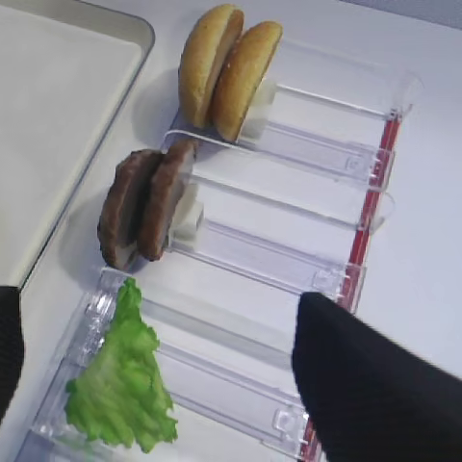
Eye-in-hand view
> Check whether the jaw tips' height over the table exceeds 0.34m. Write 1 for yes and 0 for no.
0
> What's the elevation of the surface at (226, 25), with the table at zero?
Roughly 0.098m
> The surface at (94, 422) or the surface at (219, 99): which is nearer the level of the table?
The surface at (94, 422)
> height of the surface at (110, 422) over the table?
Roughly 0.032m
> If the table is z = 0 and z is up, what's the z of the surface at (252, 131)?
Roughly 0.025m
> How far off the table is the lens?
Roughly 0.353m
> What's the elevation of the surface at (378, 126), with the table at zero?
Roughly 0.000m
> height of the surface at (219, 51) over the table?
Roughly 0.092m
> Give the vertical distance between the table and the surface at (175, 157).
Roughly 0.099m
